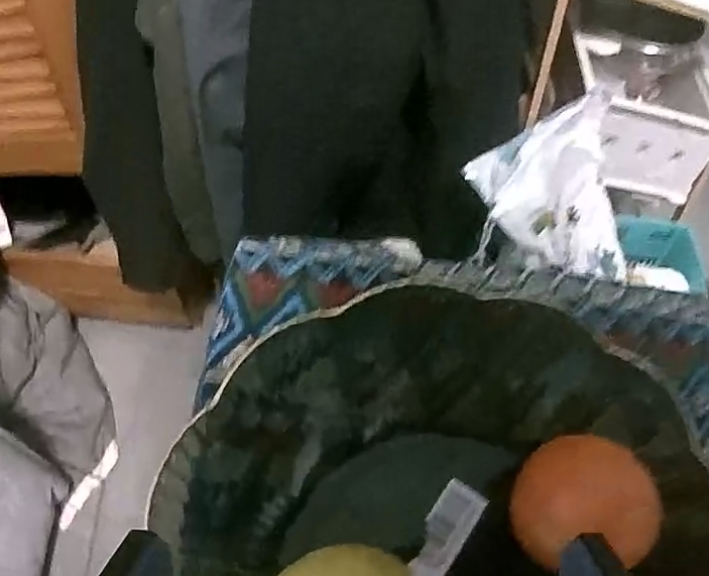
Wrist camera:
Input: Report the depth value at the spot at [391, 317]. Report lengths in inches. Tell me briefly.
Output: About 10.9 inches.
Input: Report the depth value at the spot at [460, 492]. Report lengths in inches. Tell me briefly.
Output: About 10.4 inches.
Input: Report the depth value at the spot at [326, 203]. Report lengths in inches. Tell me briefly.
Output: About 24.2 inches.
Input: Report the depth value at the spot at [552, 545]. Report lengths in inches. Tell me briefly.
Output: About 8.5 inches.
